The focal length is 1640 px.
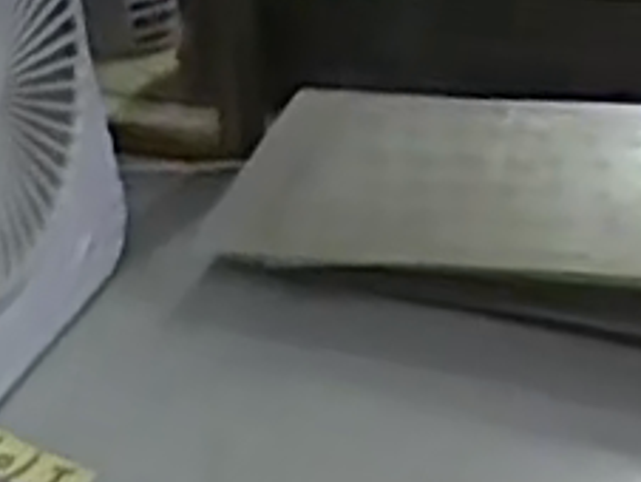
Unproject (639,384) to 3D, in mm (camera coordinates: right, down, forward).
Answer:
(118, 53, 614)

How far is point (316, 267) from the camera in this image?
0.658 metres

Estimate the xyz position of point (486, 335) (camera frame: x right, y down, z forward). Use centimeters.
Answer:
(6.5, 3.7, 64.5)

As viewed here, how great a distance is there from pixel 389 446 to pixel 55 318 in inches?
5.69

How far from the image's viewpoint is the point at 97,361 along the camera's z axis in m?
0.641

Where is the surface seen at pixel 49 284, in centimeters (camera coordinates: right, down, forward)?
(-10.7, 1.7, 64.3)

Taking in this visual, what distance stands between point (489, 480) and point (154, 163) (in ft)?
0.978

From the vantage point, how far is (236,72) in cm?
83.8

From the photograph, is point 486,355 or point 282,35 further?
point 282,35

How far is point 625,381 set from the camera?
2.020 ft

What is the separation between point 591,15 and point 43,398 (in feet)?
1.143

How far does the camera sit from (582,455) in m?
0.580

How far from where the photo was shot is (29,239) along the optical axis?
62.6cm

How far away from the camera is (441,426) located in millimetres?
608

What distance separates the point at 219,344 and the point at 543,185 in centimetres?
14.4

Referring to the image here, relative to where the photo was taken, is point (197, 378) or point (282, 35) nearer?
point (197, 378)

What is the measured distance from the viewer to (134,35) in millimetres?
967

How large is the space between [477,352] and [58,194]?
177 millimetres

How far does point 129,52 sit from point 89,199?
1.002ft

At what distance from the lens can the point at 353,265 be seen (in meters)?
0.648
